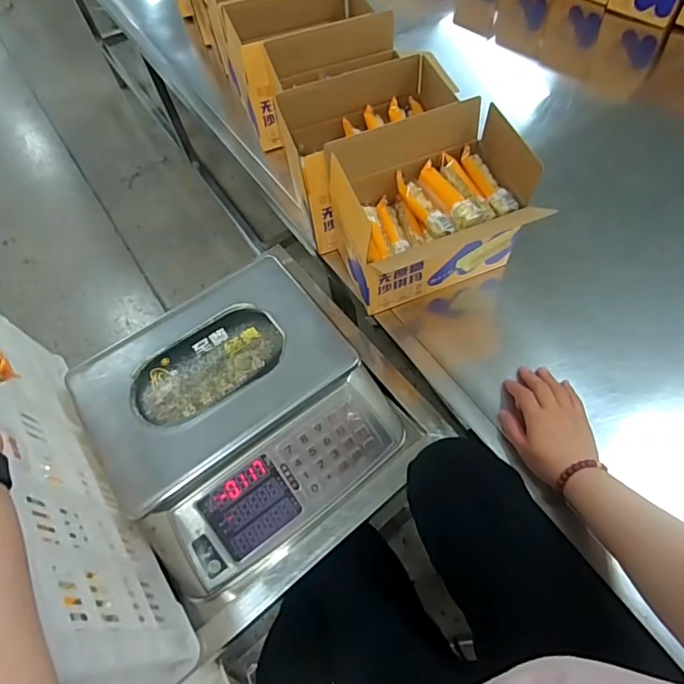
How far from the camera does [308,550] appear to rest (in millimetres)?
611

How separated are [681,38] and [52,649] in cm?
136.2

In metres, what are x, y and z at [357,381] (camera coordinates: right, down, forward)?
(0.021, 0.051, 0.652)

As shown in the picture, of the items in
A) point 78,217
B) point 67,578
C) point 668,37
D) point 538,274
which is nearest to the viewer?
point 67,578

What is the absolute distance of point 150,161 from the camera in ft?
5.617

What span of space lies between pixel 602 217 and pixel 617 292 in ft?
0.443

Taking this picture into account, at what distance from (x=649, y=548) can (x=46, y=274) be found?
166.6 cm

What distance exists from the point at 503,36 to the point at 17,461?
4.472 ft

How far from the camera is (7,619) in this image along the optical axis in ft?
1.033

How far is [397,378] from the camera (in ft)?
2.306

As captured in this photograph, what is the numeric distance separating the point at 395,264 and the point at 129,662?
1.555ft

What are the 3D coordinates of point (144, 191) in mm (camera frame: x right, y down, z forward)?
(-662, -509, 1642)

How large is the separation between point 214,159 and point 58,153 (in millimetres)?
637

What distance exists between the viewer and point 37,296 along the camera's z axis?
1.512 m

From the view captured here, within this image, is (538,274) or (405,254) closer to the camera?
(405,254)

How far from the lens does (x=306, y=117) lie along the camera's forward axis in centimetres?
68.7

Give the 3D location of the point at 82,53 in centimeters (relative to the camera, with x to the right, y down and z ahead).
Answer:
(-111.9, -124.7, 207.1)

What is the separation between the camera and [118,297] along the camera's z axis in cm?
146.3

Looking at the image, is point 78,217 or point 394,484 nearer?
point 394,484

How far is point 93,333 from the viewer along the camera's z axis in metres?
1.406

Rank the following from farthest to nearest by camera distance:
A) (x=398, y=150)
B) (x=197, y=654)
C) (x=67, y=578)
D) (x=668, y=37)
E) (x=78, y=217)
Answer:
1. (x=78, y=217)
2. (x=668, y=37)
3. (x=398, y=150)
4. (x=197, y=654)
5. (x=67, y=578)

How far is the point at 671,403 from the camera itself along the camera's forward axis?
604mm

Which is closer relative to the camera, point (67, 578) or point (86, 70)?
point (67, 578)
